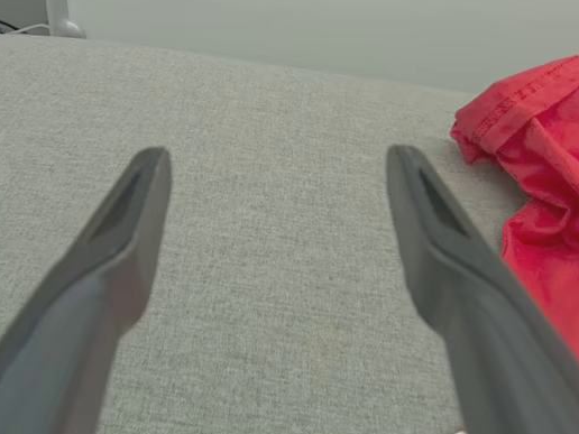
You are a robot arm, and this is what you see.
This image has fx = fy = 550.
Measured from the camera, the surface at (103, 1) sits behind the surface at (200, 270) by 15.1 in.
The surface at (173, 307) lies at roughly 9.7 in from the camera.
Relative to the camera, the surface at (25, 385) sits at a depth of 2.5 in.
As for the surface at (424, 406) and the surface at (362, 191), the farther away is the surface at (362, 191).
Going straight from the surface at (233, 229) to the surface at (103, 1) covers 19.7 in.
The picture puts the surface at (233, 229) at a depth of 11.1 in.
